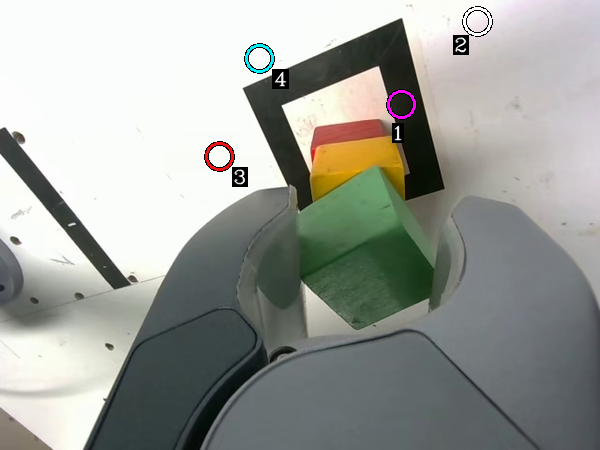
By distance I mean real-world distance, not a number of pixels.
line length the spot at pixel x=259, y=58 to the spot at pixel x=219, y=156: 69mm
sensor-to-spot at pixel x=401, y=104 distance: 216mm
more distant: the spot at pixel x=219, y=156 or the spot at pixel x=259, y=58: the spot at pixel x=219, y=156
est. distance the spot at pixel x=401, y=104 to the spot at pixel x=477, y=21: 55mm
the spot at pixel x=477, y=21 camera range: 190mm
